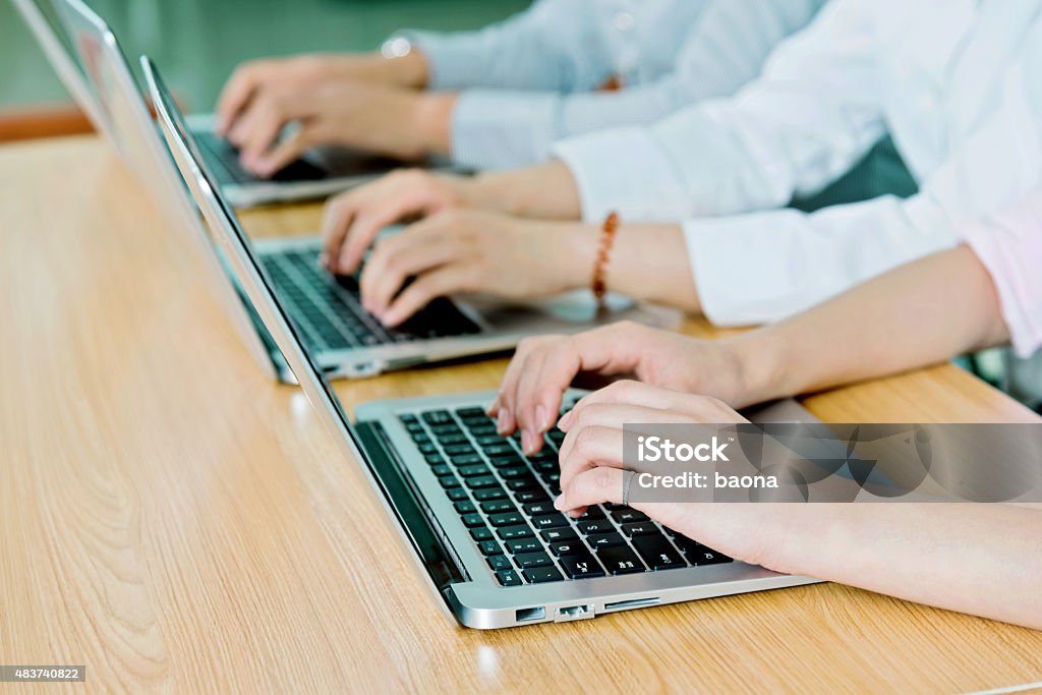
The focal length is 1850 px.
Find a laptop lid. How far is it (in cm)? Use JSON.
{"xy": [296, 348], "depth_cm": 70.5}
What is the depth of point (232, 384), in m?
0.911
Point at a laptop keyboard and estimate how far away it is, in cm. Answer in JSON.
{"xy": [530, 514], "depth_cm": 74.8}
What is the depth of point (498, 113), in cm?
129.6
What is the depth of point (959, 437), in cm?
83.6
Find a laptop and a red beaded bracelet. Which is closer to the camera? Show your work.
Laptop: pixel (481, 480), depth ~ 77.8 cm
Red beaded bracelet: pixel (603, 262), depth ~ 98.8 cm
Depths: 77.8 < 98.8
Answer: laptop
